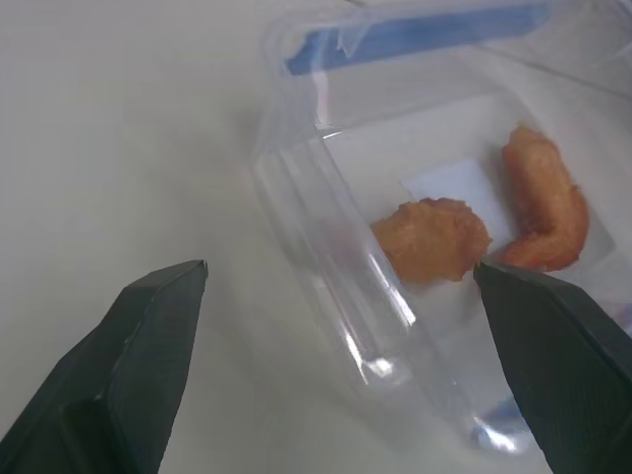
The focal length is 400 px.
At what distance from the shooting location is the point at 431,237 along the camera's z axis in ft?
0.480

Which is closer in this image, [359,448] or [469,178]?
[359,448]

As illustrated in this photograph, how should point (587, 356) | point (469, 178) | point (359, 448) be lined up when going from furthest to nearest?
point (469, 178) > point (359, 448) > point (587, 356)

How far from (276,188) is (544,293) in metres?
0.109

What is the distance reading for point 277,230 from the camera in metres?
0.153

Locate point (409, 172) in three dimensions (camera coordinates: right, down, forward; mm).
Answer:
(42, -29, 181)

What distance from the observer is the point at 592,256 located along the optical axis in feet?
0.633

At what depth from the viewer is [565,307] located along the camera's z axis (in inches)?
2.66

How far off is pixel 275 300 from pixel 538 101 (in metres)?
0.189

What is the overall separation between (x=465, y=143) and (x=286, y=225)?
103 millimetres

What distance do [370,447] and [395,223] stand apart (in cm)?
7.8

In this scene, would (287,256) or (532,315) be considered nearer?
(532,315)

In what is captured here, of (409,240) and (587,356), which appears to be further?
(409,240)

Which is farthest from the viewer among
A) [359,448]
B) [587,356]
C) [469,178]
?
[469,178]

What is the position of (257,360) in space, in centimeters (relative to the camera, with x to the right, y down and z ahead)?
(-1.9, 4.1, 13.3)

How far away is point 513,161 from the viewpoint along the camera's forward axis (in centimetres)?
19.2

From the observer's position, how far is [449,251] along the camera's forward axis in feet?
0.483

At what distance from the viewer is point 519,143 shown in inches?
7.61

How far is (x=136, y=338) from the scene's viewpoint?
63 mm

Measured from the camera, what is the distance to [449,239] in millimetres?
147

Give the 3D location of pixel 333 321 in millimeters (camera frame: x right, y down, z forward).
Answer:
(6, 31, 145)

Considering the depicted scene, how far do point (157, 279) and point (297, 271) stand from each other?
0.245ft
